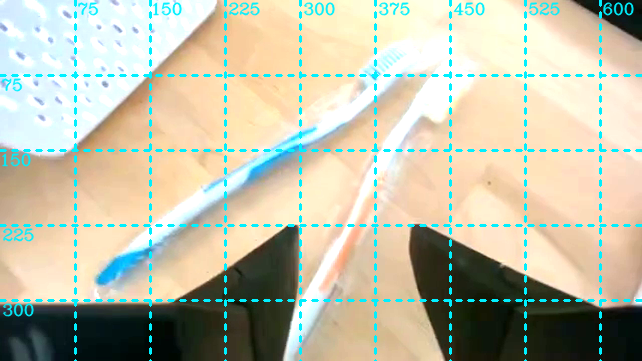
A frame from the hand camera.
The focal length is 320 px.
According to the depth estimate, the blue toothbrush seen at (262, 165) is 0.158 m from the camera.
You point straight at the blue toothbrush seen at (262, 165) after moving 0.040 m left and 0.007 m up.
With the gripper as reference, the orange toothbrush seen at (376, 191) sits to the right.
